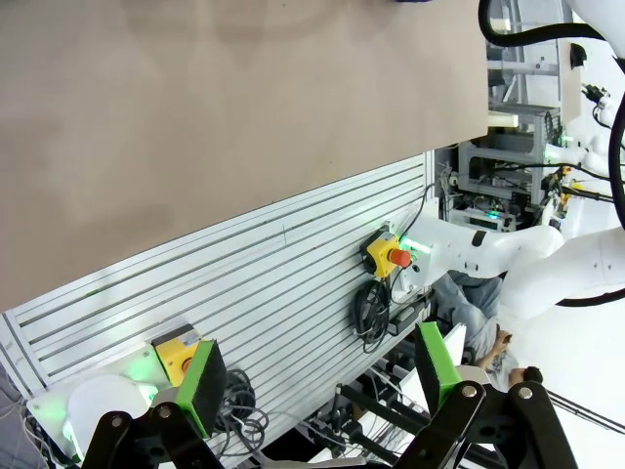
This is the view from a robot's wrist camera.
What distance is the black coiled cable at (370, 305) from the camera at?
84.7 cm
